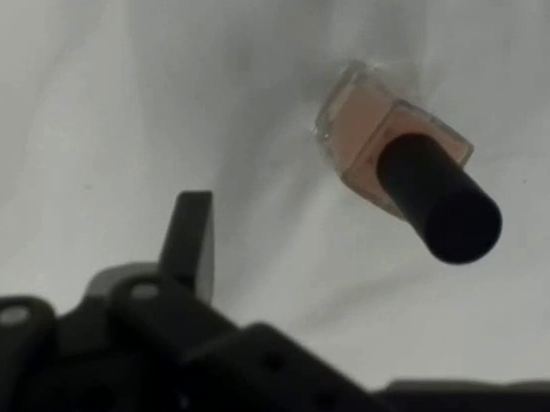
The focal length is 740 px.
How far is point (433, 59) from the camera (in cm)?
22.7
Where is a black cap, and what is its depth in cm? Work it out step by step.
Position in the image: (441, 200)
Edges: (410, 224), (464, 172)
Apparent size = sqrt((464 - 410)**2 + (224 - 172)**2) = 75 px
Physical size ~ 1.7 cm
Distance = focal length * physical size / apparent size = 740 * 1.7 / 75 = 16.8 cm
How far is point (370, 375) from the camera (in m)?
0.261
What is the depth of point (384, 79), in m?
0.227
